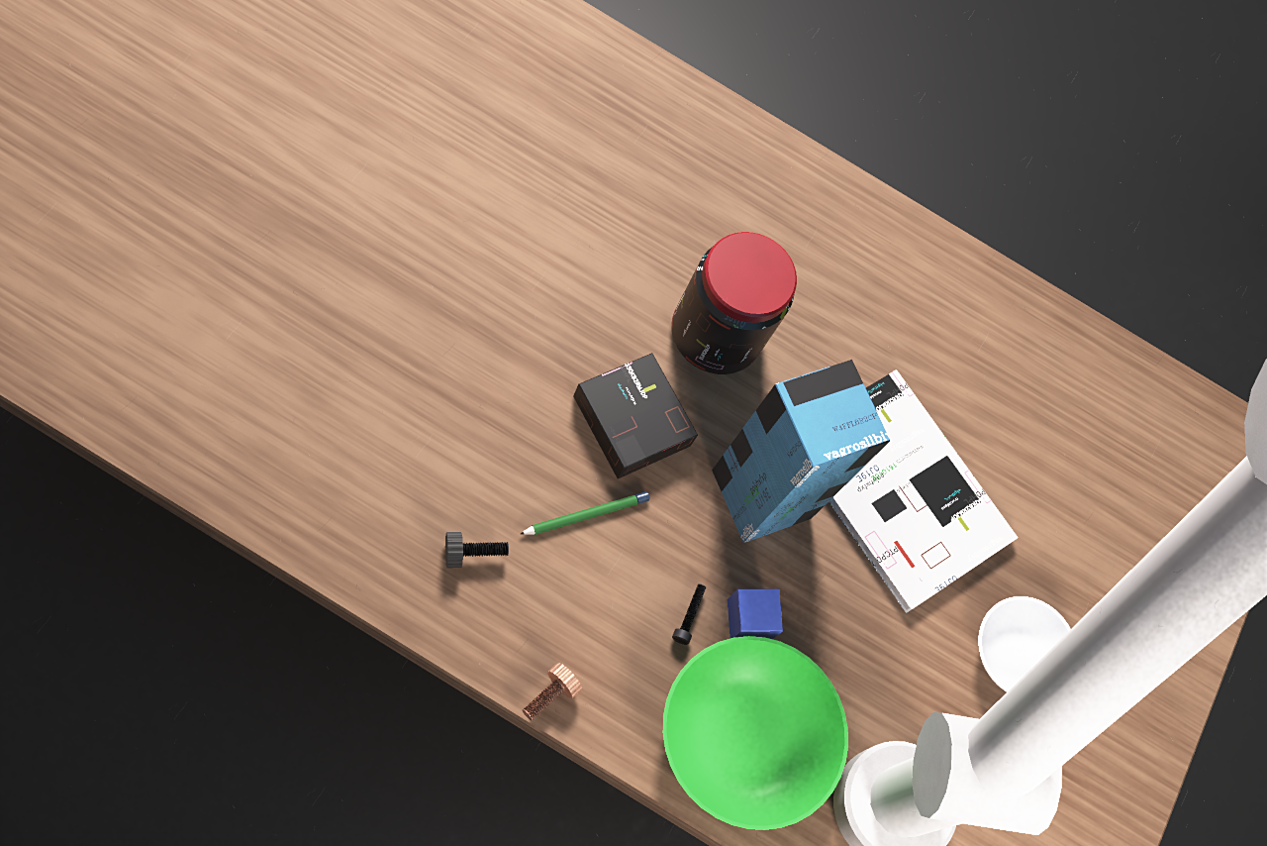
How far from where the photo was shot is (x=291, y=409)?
4.033ft

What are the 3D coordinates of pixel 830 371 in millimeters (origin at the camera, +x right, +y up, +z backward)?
(149, 38, -1116)

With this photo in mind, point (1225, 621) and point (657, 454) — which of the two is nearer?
point (1225, 621)

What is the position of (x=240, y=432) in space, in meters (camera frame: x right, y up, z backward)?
(-0.322, -0.008, -1.214)

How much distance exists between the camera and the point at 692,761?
117.8 cm

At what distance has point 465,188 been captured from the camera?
4.381 feet

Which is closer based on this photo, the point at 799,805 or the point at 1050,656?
the point at 1050,656

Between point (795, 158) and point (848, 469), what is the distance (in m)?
0.397

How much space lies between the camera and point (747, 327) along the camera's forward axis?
122.4 centimetres

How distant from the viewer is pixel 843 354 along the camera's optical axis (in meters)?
1.350

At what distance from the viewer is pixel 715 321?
4.033 feet

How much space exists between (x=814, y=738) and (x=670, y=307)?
39.9cm

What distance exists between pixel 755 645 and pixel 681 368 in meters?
0.260

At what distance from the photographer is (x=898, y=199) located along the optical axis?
142.2 cm

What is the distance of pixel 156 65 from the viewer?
4.328ft

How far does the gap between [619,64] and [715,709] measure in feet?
2.026

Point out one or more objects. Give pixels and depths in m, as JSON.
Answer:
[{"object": "jar", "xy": [733, 302], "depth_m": 1.209}, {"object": "bolt", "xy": [474, 549], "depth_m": 1.197}]

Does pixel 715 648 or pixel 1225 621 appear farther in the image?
pixel 715 648
